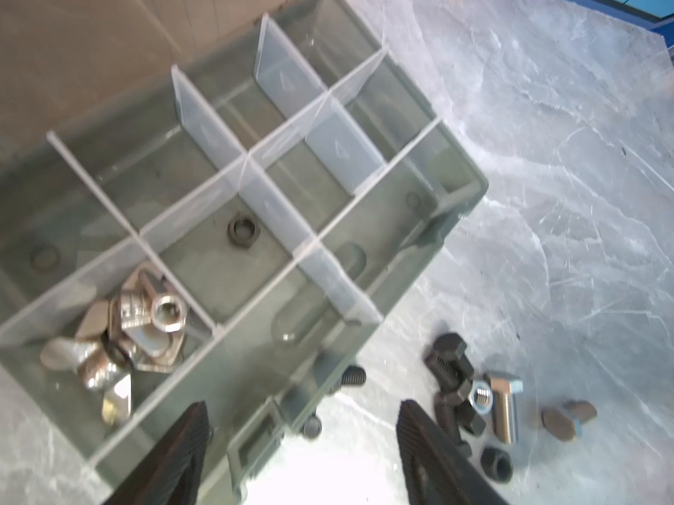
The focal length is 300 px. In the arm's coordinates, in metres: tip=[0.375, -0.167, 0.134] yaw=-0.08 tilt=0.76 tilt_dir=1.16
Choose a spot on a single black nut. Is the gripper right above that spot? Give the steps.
Single black nut: at (243, 230)
Going straight down, the gripper lands at: (250, 370)
Offset right in the image: about -0.010 m
Offset up in the image: about 0.092 m
Image right, in the arm's axes = (cos(yaw), sin(yaw)) = (cos(-0.08), sin(-0.08)) = (0.997, -0.080)
Image up, in the arm's axes = (-sin(yaw), cos(yaw)) = (0.080, 0.997)
Move = offset right * image right + offset up * image up = -0.010 * (0.997, -0.080) + 0.092 * (0.080, 0.997) = (-0.003, 0.093) m
New position = tip + move = (0.375, -0.167) + (-0.003, 0.093) = (0.372, -0.074) m
Distance to move = sqrt((-0.003)^2 + 0.093^2) = 0.093 m
Lined up (within 0.02 m)? 0.093 >= 0.02, so no
